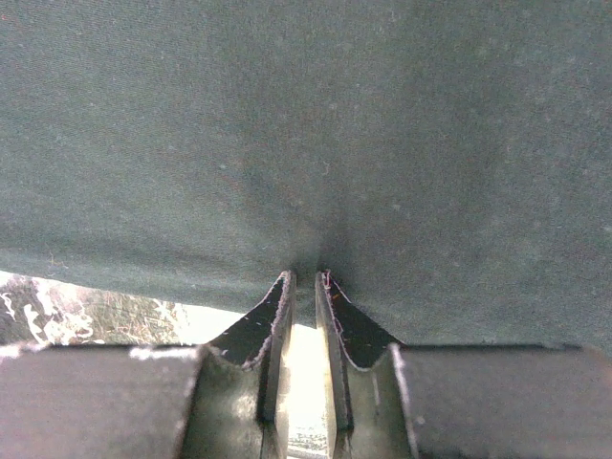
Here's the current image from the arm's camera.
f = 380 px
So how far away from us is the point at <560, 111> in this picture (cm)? Approximately 10.5 cm.
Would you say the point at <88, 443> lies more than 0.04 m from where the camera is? Nope.
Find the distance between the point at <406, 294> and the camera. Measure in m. Approximately 0.143 m.
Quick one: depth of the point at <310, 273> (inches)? Approximately 5.9 in.
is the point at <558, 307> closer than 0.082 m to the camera Nope.
